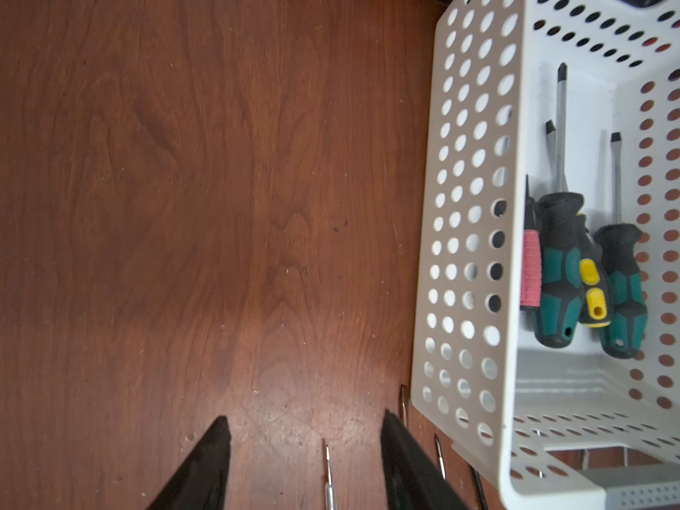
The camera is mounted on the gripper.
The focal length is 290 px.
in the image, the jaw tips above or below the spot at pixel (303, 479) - above
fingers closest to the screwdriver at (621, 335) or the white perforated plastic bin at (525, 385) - the white perforated plastic bin
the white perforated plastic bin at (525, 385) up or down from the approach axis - down
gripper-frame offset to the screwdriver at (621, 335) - 9.7 inches right / 2.3 inches down / 4.3 inches forward
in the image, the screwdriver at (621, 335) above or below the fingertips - above
